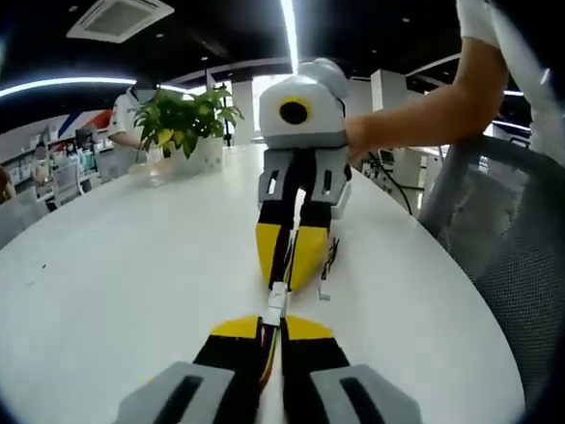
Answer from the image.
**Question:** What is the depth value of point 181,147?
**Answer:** About 553 millimetres

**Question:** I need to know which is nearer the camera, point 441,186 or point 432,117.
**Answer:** Point 432,117

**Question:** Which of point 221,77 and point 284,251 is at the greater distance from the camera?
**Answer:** Point 221,77

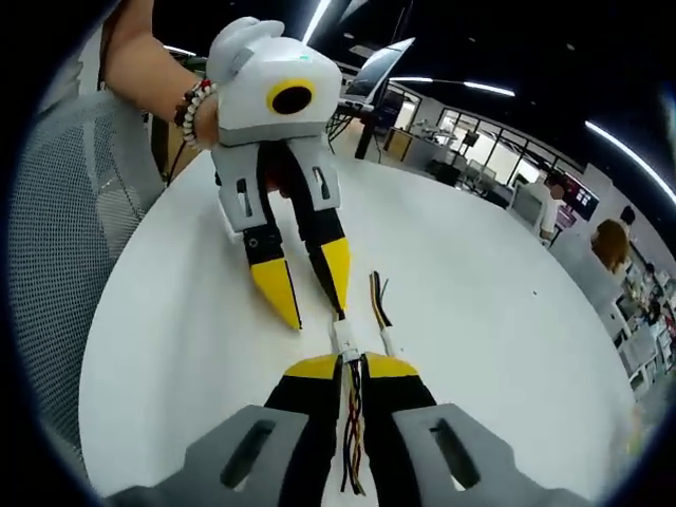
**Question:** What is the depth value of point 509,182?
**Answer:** About 4247 millimetres

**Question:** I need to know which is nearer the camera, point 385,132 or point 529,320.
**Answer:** Point 529,320

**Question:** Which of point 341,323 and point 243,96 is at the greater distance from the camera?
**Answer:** Point 341,323

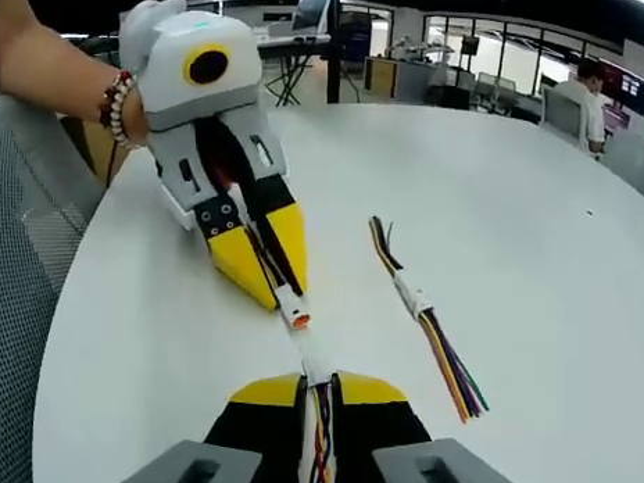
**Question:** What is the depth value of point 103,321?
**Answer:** About 141 millimetres

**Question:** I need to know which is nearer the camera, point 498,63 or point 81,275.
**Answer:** Point 81,275

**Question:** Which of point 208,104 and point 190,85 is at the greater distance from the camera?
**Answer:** Point 208,104

